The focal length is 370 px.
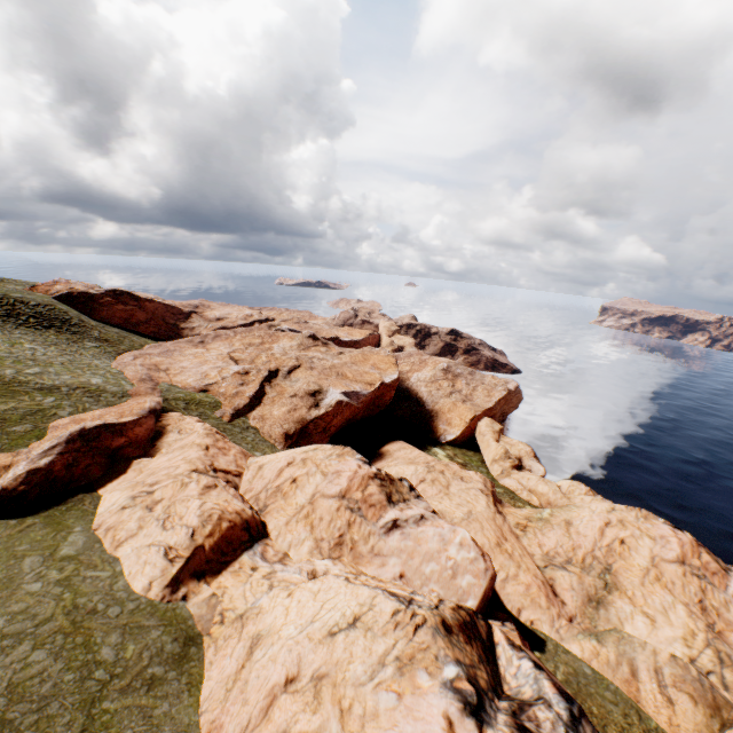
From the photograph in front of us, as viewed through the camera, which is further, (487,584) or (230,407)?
(230,407)

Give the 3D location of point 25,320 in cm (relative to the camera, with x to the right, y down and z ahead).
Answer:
(-4326, -589, 4653)

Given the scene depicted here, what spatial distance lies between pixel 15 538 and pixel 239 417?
22955 millimetres

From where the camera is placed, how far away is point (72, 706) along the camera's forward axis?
1186 cm

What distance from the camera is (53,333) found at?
47.0 metres

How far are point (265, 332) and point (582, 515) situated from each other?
191 ft

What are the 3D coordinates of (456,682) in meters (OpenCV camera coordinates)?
(2.68, 9.40, 10.92)

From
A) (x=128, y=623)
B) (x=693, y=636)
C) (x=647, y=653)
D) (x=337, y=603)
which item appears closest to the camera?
(x=337, y=603)

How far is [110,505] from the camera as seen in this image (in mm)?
21719

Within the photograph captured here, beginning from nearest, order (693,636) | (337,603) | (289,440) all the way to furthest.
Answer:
(337,603)
(693,636)
(289,440)

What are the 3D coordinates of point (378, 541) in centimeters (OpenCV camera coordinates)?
(73, 1063, 2231)

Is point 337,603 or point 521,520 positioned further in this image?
point 521,520

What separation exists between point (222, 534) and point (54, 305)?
51796mm

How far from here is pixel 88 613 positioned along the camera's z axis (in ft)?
48.8

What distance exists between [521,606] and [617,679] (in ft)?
18.0

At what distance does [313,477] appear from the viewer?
2536 centimetres

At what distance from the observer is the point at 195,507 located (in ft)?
66.6

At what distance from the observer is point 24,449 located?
23.0 meters

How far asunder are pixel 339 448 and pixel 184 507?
11505 mm

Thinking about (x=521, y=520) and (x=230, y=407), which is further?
(x=230, y=407)

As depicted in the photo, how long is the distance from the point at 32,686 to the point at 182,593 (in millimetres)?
5626

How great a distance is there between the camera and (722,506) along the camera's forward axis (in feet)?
162

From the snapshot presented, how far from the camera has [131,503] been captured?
21375 mm
